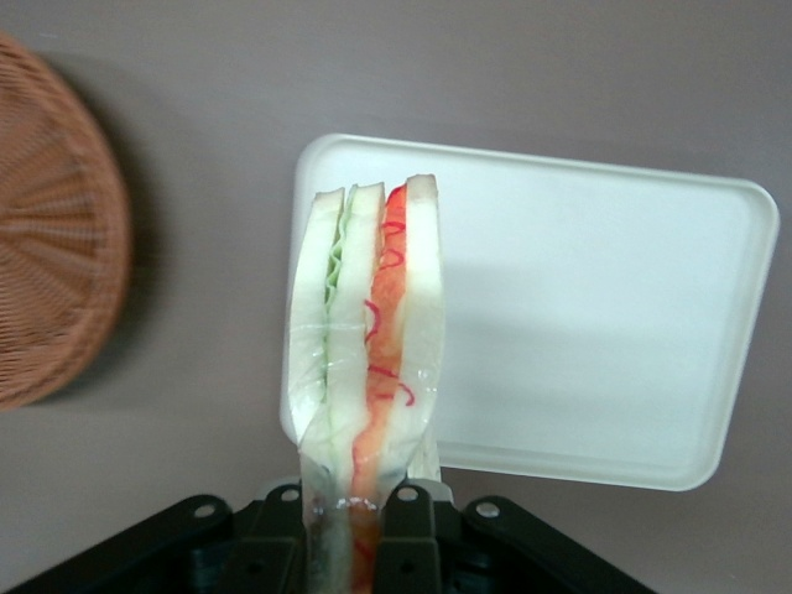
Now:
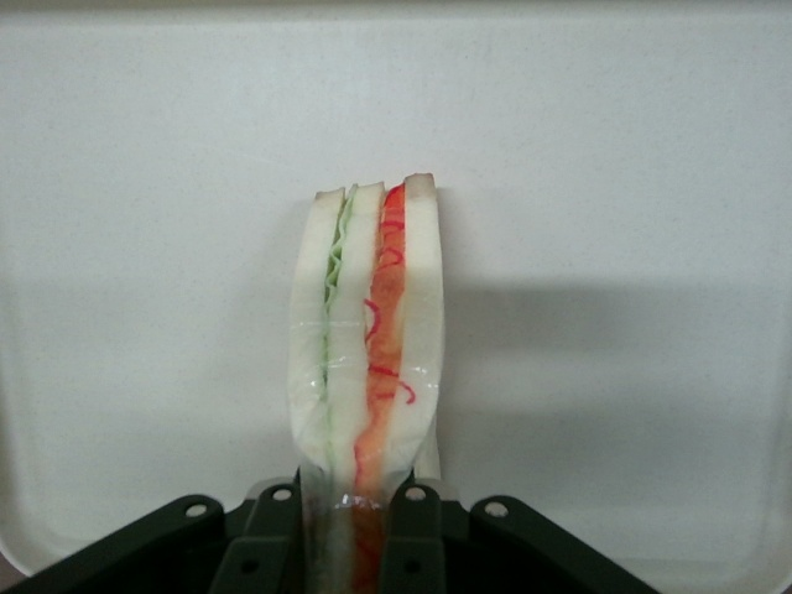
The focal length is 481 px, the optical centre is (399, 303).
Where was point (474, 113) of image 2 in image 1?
[582, 221]
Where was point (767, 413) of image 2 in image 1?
[709, 388]
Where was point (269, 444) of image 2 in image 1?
[446, 382]
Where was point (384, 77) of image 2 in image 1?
[540, 198]
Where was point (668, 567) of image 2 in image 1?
[651, 468]
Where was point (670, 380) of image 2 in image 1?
[662, 366]
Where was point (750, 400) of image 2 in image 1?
[701, 380]
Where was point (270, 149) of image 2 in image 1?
[476, 226]
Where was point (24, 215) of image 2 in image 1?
hidden
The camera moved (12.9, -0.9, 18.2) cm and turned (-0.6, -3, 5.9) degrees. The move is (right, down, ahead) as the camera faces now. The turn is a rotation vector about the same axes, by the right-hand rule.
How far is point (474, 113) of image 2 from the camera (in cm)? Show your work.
Same point in image 1: (582, 221)
Lens distortion: small
Corrected for the turn = (582, 221) rotated by (0.6, 3, -5.9) degrees = (602, 194)
Shift in x = 602 - 474 = 128 px
Pixels from centre = 602 - 399 = 203 px
Depth = (focal length * move right - pixels from centre * move ahead) / shift = (481 * 12.9 - 203 * 18.2) / 128 = (6204.9 - 3694.6) / 128 = 2510.3 / 128 = 19.6 cm
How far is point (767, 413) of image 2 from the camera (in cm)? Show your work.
Same point in image 1: (709, 388)
Lens distortion: small
Corrected for the turn = (709, 388) rotated by (0.6, 3, -5.9) degrees = (753, 351)
Shift in y = 351 - 413 = -62 px
Pixels from centre = 351 - 303 = 48 px
Depth = (focal length * move down - pixels from centre * move ahead) / shift = (481 * (-0.9) - 48 * 18.2) / (-62) = (-432.9 - 873.6) / (-62) = -1306.5 / (-62) = 21.1 cm
